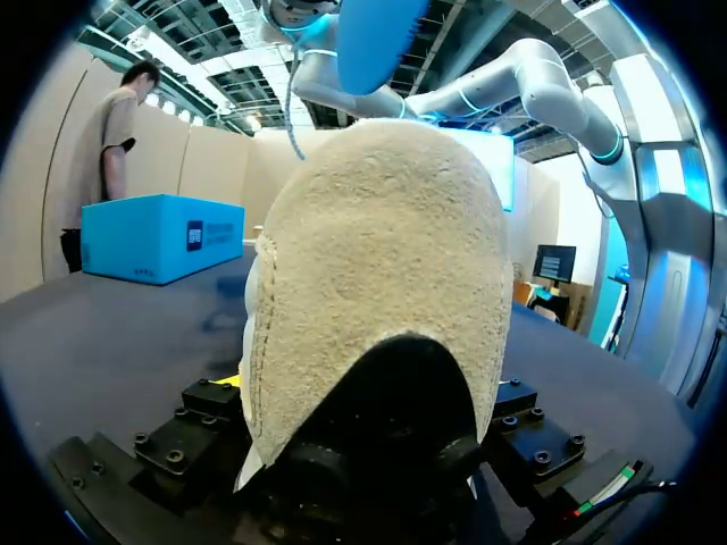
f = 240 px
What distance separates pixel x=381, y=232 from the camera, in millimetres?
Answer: 62 millimetres
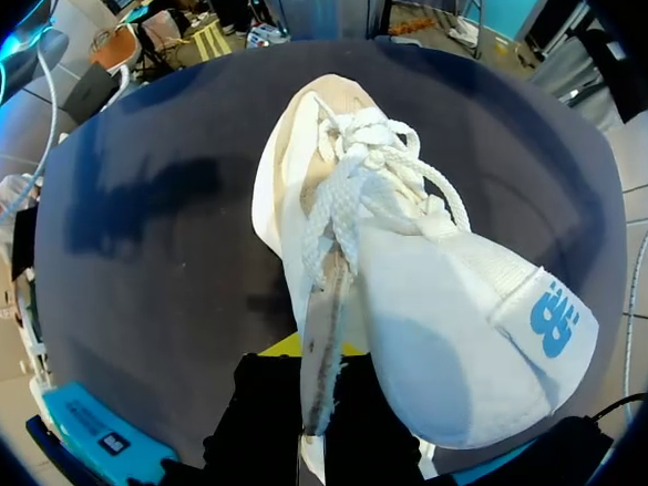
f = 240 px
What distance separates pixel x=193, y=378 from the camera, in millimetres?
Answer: 220 millimetres
